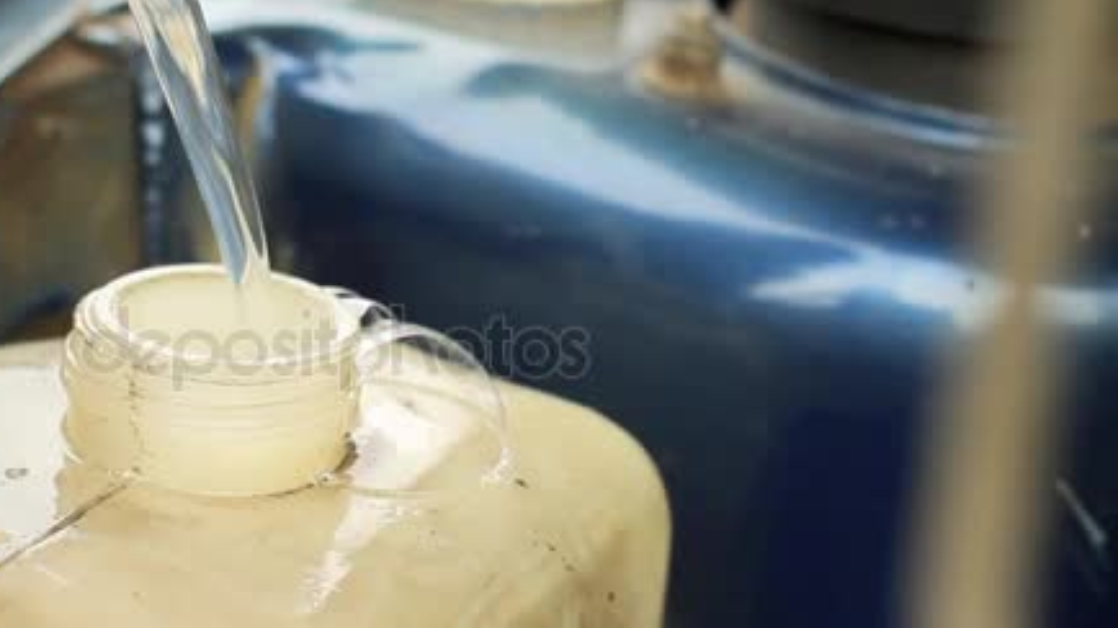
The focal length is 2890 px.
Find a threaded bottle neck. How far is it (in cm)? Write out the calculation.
Position in the image: (212, 382)
Edge pixels: (63, 371), (354, 389)
Size in the image = sqrt((354 - 63)**2 + (389 - 371)**2) = 292 px
Actual size ~ 4.4 cm
Distance from the camera = focal length * actual size / size in the image = 2890 * 4.4 / 292 = 43.5 cm
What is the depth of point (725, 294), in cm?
51.4
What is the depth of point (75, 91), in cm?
56.4
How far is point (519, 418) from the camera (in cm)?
46.7
